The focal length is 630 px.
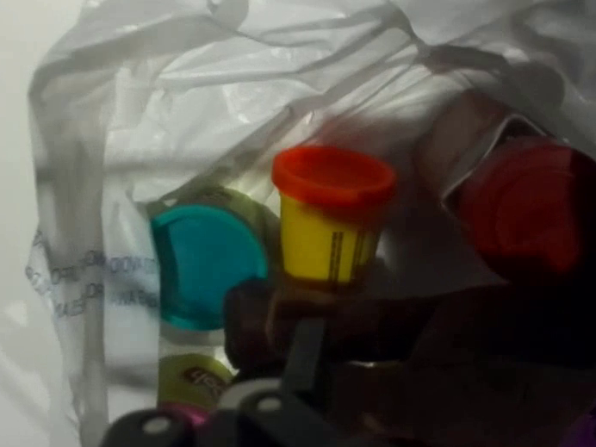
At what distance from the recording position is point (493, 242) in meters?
0.174

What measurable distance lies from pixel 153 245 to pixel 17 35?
116 millimetres

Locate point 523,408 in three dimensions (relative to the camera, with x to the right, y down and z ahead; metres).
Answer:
(0.059, 0.049, 0.157)

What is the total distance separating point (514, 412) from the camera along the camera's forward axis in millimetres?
157

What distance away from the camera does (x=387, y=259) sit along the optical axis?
0.294m

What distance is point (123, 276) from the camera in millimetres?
235

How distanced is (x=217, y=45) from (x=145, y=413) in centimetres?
13.5

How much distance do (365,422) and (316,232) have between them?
0.102 meters

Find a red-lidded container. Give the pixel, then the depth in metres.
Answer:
[516, 207], 0.170 metres

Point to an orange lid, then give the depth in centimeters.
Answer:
(335,176), 25.6 centimeters

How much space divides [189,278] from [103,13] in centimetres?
10.0

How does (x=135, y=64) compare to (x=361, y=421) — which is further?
(x=135, y=64)

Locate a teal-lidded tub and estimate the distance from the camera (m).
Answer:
(210, 268), 0.248 m

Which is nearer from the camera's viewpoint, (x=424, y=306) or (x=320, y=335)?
(x=320, y=335)

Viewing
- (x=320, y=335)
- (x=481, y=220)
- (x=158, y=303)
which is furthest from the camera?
(x=158, y=303)

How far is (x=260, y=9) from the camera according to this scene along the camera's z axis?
200 mm

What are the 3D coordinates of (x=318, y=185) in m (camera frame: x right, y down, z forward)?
(0.008, -0.015, 0.246)

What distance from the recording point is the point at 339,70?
23.2 centimetres

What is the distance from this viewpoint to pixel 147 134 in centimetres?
22.9

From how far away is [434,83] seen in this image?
265 millimetres
